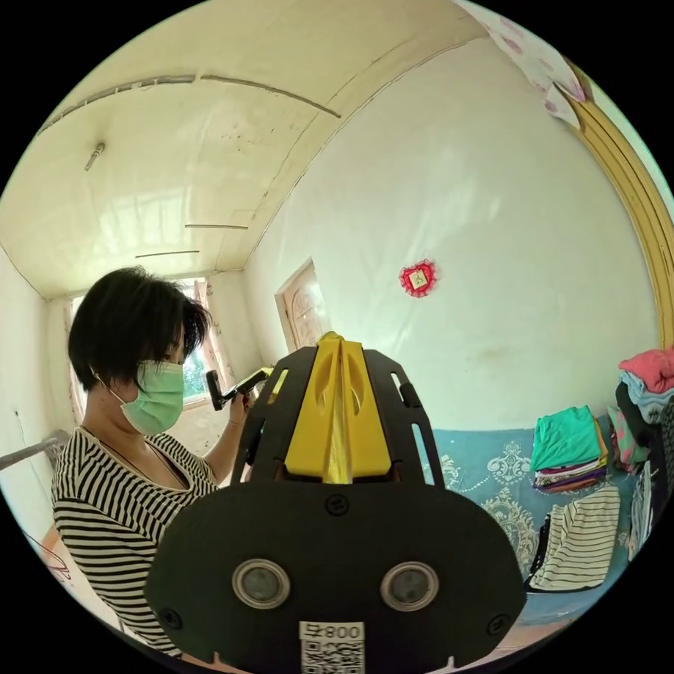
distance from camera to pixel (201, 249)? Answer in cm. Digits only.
291.7
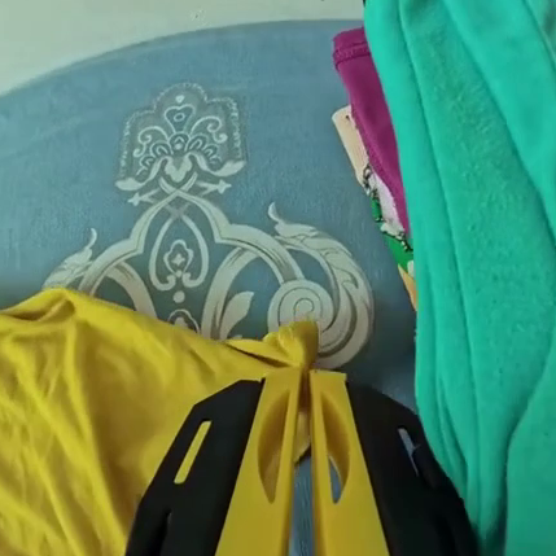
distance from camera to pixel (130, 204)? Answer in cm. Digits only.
30.7
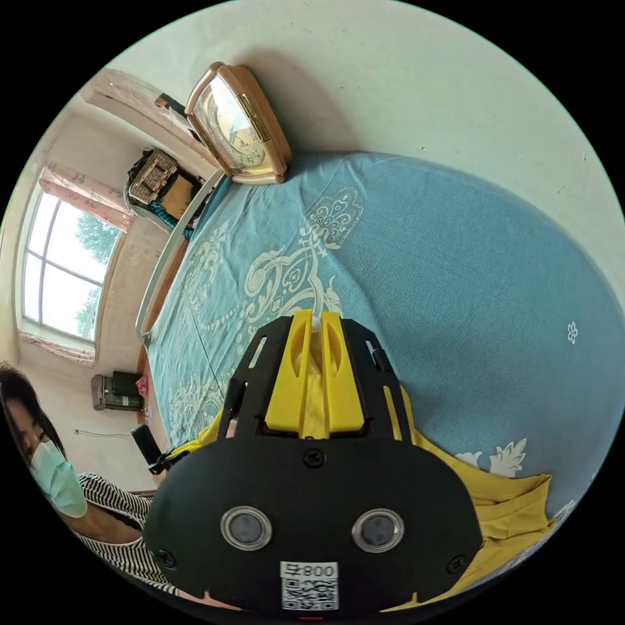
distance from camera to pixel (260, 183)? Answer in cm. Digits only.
50.4
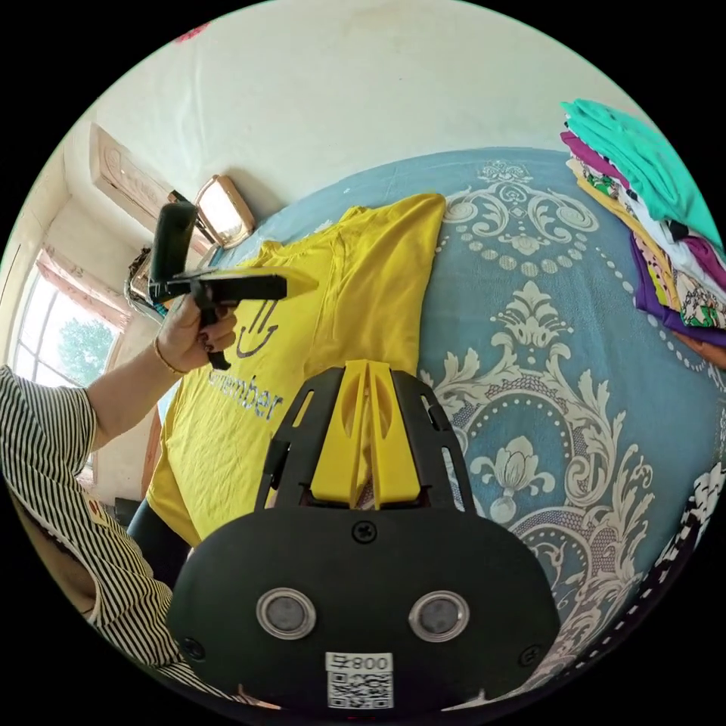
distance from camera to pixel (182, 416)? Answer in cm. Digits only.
47.0
